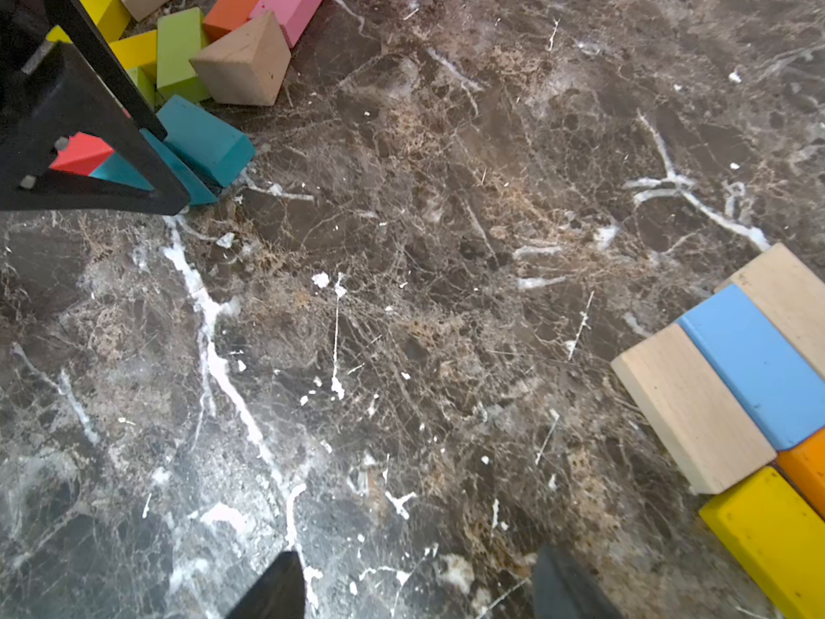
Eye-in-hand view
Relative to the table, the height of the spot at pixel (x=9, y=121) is 9.3 centimeters.
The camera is 18.5 centimeters above the table.
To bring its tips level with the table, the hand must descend 8.0 centimeters.
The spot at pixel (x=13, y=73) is 9.5 centimeters above the table.
